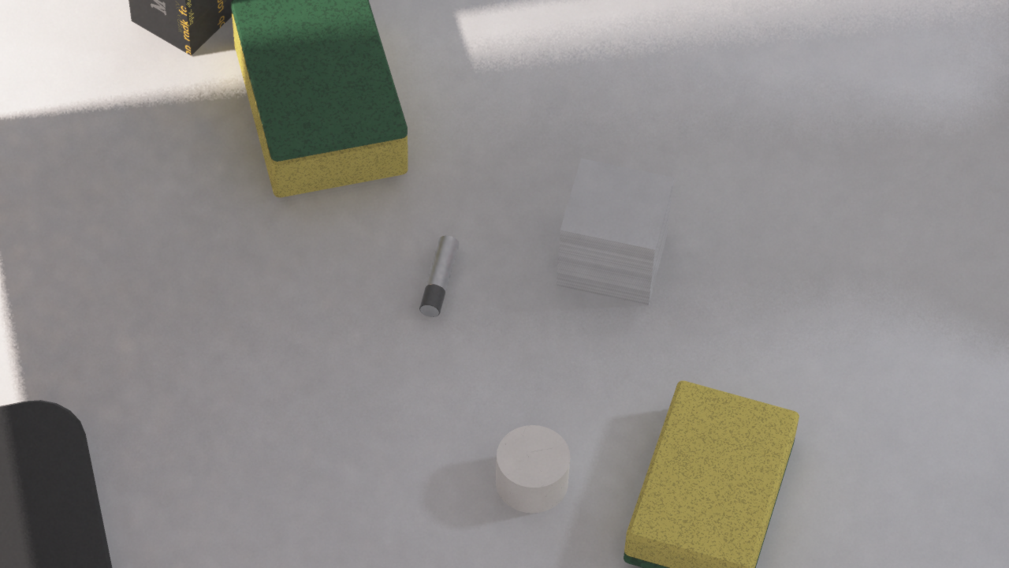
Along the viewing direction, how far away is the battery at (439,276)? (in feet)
4.5ft

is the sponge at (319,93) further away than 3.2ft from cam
yes

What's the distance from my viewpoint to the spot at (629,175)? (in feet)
4.4ft

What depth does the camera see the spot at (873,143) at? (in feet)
4.7ft

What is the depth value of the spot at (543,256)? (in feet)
4.5ft

